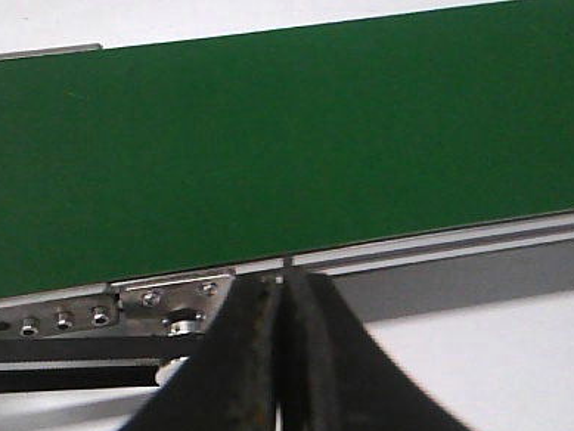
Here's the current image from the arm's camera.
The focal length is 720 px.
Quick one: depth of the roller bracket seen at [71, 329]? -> around 31.0 centimetres
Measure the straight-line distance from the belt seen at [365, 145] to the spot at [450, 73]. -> around 7.1 centimetres
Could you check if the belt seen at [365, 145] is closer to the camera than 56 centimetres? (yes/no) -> yes
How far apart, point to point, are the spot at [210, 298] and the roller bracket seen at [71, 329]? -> around 5.9 centimetres
